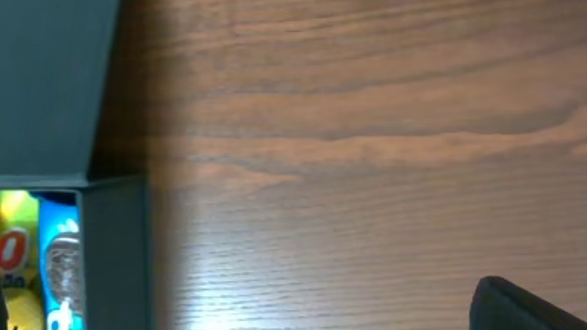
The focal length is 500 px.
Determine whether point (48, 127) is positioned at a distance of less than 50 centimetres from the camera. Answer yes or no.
Yes

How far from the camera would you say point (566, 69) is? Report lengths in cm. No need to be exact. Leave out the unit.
27

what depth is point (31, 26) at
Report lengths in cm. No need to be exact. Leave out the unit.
23

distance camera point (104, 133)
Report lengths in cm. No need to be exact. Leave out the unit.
28

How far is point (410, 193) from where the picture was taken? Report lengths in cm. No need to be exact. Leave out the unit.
28

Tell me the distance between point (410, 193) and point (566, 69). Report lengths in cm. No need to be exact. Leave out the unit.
10

